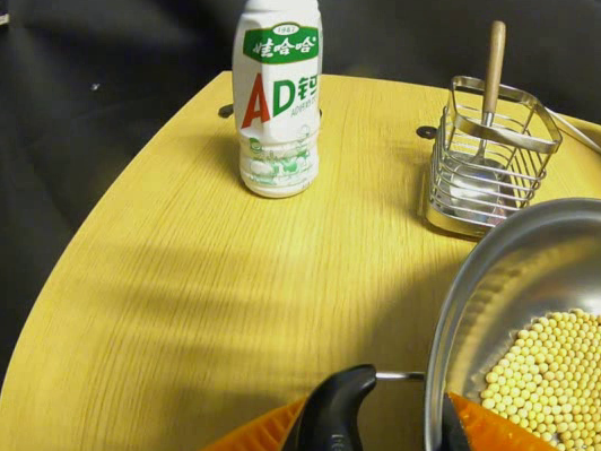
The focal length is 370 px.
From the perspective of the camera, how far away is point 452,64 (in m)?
0.542

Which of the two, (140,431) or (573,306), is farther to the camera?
(573,306)

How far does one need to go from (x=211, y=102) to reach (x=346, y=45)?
0.892 feet

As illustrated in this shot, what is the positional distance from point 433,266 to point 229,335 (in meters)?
0.140

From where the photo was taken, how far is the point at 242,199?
0.280 metres

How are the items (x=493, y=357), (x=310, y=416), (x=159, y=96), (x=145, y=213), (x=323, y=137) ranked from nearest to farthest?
1. (x=310, y=416)
2. (x=493, y=357)
3. (x=145, y=213)
4. (x=323, y=137)
5. (x=159, y=96)

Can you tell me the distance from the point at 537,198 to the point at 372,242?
0.590ft

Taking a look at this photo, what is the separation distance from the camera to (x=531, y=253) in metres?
0.169

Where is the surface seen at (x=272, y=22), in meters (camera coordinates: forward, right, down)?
(0.185, -0.024, -0.136)

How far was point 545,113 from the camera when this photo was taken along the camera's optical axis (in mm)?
215

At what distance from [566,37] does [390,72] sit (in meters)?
0.341

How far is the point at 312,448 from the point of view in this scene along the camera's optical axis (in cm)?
9.2

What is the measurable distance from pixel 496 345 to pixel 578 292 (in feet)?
0.261

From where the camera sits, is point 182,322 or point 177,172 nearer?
point 182,322

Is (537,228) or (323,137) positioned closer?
(537,228)

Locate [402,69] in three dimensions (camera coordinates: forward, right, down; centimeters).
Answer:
(56.4, 16.1, -31.0)

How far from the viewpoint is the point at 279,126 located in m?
0.234

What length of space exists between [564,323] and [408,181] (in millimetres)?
182

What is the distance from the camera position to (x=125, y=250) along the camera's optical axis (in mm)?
239

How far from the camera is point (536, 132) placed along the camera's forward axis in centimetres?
23.6

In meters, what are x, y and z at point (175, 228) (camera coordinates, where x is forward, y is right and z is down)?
(0.256, -0.092, 0.002)

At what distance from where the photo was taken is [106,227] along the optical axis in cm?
25.5

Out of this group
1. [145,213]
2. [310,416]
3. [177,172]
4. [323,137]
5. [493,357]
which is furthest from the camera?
[323,137]
